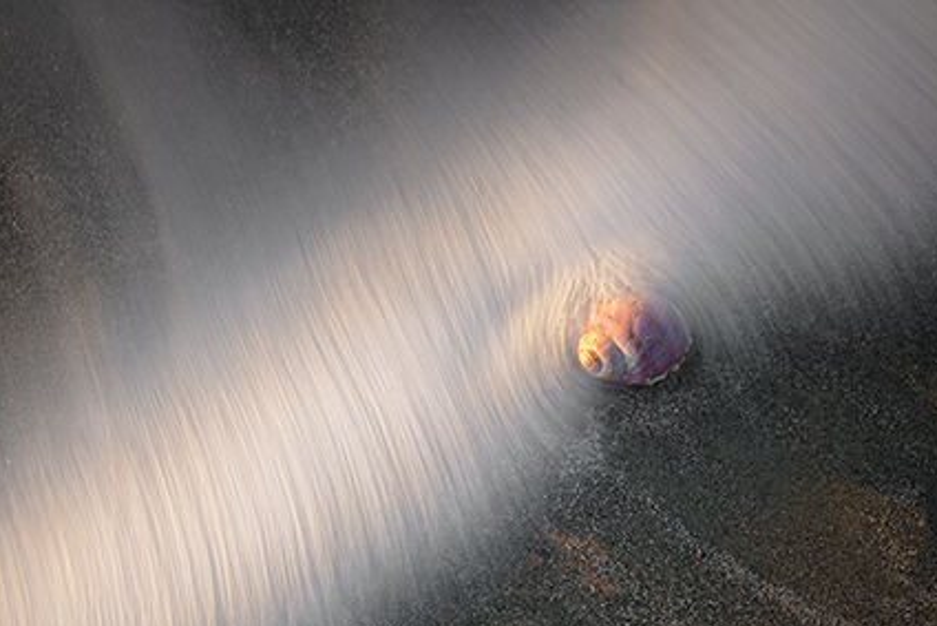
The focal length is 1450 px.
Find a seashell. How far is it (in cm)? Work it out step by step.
Location: (633, 339)
Edge pixels: (580, 343), (688, 335)
Apparent span = sqrt((688 - 580)^2 + (343 - 335)^2) = 108 px
True span: about 6.0 cm
Depth = focal length * true span / apparent span = 1450 * 6.0 / 108 = 80.6 cm
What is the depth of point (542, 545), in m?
0.80
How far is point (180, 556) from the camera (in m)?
0.83
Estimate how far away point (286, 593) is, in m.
0.81
